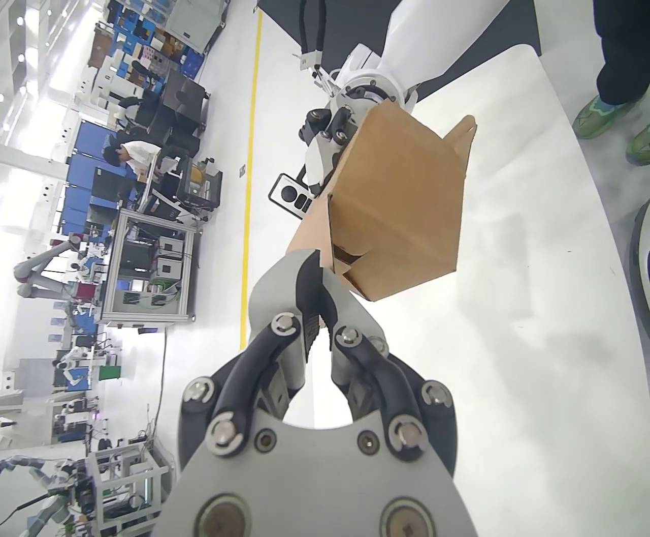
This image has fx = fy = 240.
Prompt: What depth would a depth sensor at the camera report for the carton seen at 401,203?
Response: Around 0.136 m

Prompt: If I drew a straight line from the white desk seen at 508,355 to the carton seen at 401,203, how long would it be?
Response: Around 0.381 m

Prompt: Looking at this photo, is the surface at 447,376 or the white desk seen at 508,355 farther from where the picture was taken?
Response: The surface at 447,376

